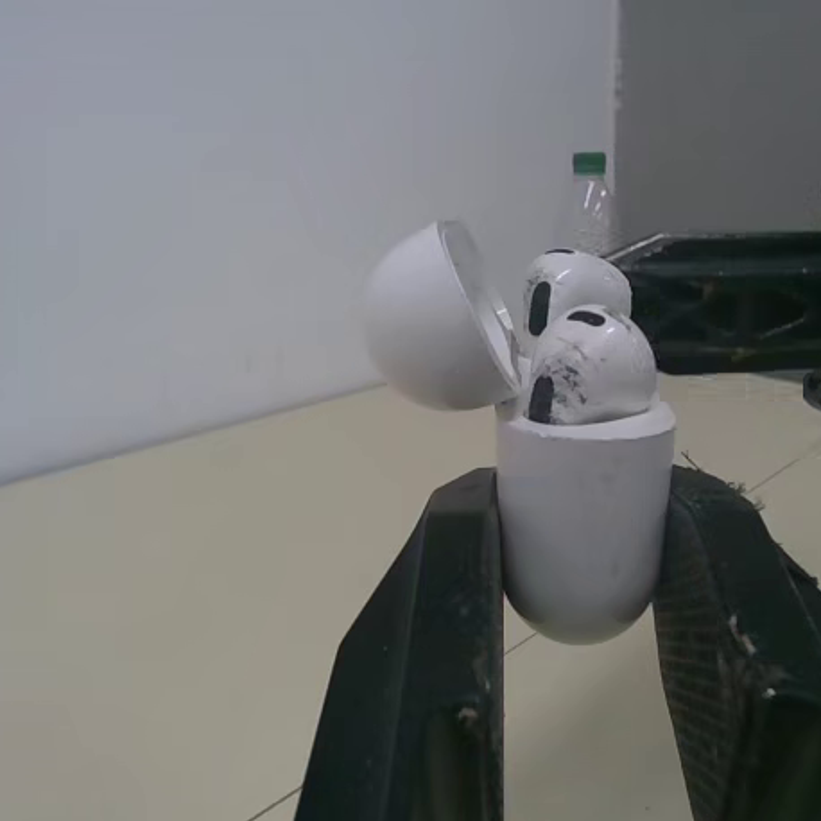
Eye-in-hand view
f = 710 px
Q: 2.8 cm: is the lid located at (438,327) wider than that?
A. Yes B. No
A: B
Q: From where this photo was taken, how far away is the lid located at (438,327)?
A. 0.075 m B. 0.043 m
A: A
